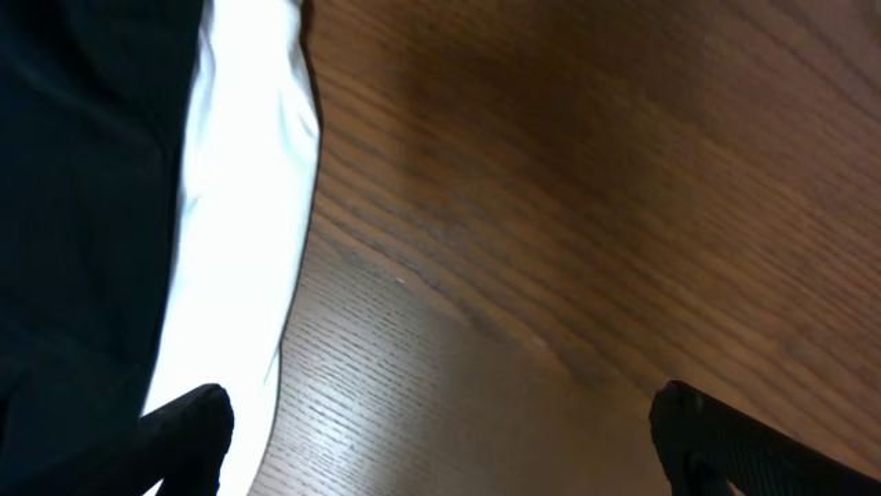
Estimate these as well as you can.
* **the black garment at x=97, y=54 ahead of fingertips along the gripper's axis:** 14.0 cm
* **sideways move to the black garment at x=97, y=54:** left 15.1 cm
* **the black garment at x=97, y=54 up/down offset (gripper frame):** up 6.3 cm
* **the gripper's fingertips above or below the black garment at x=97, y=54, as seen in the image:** below
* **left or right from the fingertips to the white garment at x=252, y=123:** left
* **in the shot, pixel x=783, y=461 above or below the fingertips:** below
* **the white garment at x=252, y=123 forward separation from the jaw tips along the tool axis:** 14.3 cm
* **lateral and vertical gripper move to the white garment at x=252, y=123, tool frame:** left 8.9 cm and up 3.3 cm
